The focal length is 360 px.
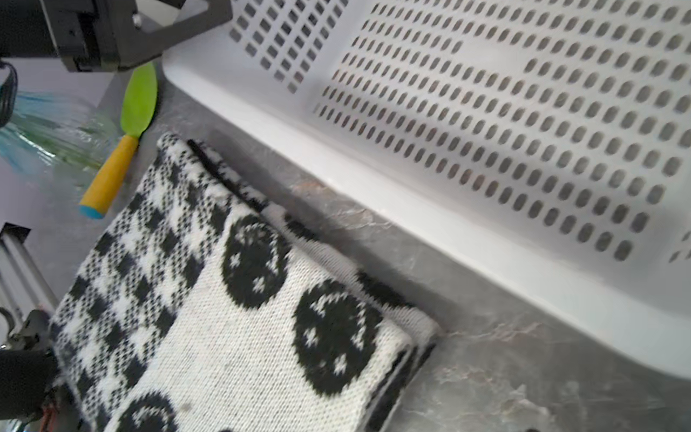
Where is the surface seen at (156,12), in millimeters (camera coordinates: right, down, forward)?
(-121, -121, 256)

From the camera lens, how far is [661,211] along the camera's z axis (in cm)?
17.6

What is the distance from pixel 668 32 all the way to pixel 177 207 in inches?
13.85

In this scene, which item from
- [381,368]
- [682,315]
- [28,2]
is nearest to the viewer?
[682,315]

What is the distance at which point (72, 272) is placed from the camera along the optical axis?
441 millimetres

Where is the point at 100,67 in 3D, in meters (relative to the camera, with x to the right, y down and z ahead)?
(-0.136, -0.076, 0.221)

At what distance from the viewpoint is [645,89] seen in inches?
7.90

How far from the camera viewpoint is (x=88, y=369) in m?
0.305

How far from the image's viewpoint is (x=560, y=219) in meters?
0.198

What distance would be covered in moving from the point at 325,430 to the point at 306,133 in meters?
0.143

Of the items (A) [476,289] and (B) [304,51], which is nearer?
(A) [476,289]

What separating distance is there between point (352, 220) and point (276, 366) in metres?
0.108

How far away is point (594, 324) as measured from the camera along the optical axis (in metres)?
0.095

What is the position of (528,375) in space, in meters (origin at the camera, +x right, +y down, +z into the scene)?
(0.098, 0.079, 0.181)

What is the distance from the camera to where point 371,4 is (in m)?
0.333

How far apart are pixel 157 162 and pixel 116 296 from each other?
0.116m

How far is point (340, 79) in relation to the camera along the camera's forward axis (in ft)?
1.061

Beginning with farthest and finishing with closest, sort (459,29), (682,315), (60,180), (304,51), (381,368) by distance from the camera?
(60,180) > (304,51) > (459,29) > (381,368) > (682,315)

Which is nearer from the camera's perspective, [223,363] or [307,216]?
[223,363]

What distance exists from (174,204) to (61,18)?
0.145 metres

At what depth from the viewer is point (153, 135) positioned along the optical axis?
0.447 metres

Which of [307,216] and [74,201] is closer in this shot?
[307,216]

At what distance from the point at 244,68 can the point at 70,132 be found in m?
0.295
